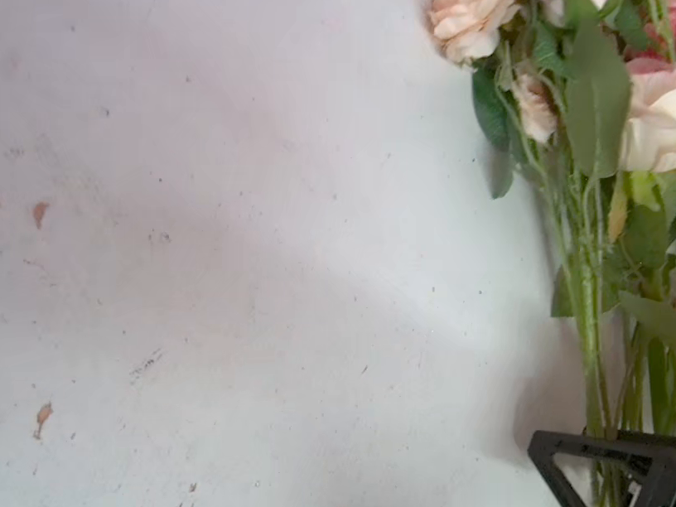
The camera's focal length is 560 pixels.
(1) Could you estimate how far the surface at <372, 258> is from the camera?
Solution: 27.2 centimetres.
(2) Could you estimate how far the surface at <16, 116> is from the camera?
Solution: 20.3 centimetres.
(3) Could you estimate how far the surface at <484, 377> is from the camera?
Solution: 30.2 centimetres.
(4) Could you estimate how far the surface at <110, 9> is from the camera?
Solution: 22.5 centimetres.
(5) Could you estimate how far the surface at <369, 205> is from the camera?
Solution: 27.6 centimetres.
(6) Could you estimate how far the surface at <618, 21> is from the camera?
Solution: 28.5 centimetres.
